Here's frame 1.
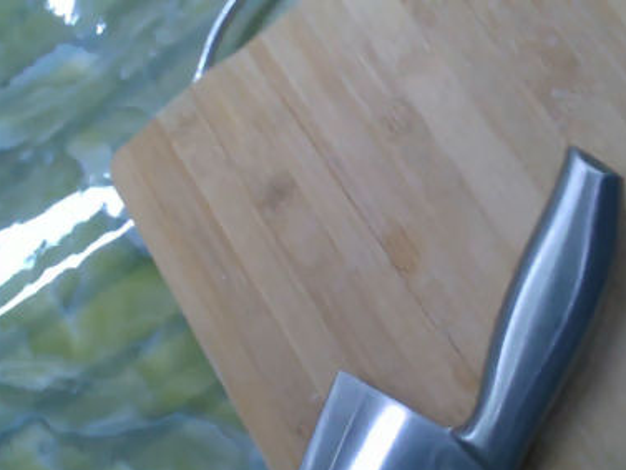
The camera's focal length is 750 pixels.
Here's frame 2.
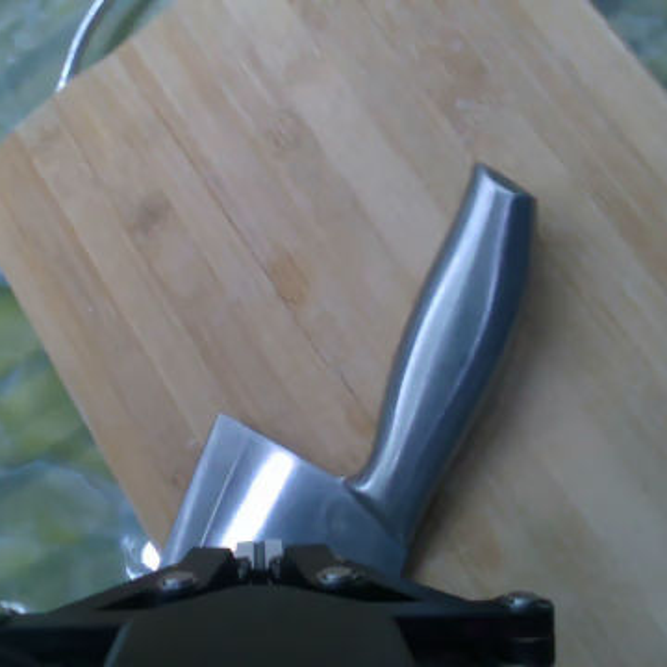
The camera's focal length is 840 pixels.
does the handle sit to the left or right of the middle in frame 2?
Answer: right
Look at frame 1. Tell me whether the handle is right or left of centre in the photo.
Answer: right
